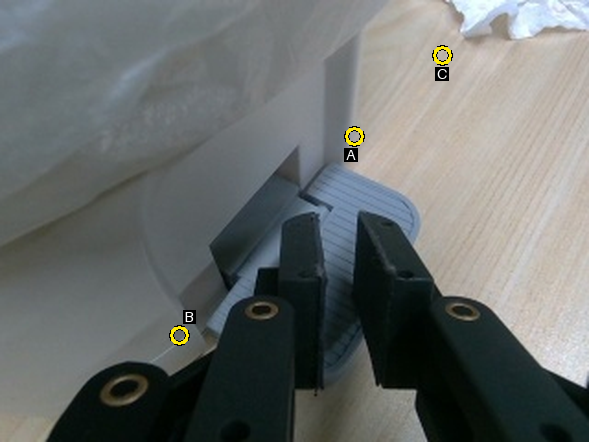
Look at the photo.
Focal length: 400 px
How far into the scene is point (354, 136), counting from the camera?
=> about 16.5 centimetres
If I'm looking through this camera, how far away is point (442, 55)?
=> about 19.5 centimetres
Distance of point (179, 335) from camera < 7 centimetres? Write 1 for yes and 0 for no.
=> 0
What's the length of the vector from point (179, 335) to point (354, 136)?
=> about 10.7 centimetres
